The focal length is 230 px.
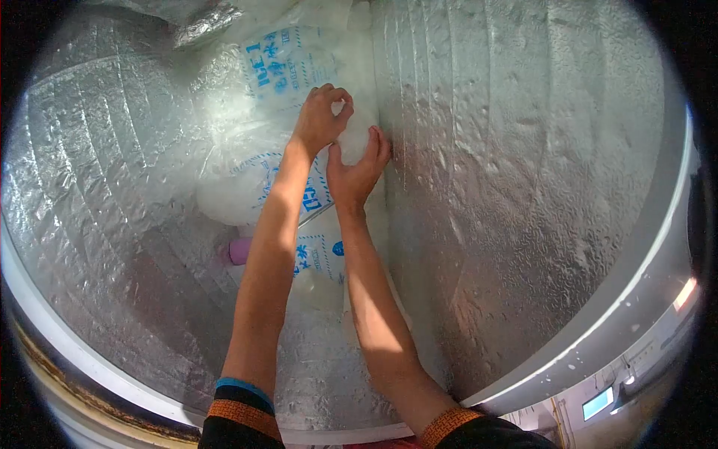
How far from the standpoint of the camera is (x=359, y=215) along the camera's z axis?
38.7 cm

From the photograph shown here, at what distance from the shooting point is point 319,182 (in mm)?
401

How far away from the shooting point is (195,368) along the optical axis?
269 millimetres

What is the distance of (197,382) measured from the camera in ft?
0.852

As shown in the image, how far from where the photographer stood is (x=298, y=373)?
1.572ft

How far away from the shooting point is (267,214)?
0.988 feet

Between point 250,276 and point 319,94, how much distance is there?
0.310m

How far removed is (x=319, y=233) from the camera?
569mm

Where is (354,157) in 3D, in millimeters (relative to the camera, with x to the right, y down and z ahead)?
(1, -115, 377)

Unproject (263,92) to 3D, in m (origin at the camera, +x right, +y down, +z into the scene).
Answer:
(-0.212, -0.310, 0.440)

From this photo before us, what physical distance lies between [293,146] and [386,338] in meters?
0.320

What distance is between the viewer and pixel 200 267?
14.91 inches

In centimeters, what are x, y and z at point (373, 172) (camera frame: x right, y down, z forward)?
(3.4, -9.2, 39.0)

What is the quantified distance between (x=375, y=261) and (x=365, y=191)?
4.73 inches

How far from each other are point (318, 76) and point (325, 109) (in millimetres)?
164

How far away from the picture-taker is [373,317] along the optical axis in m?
0.310
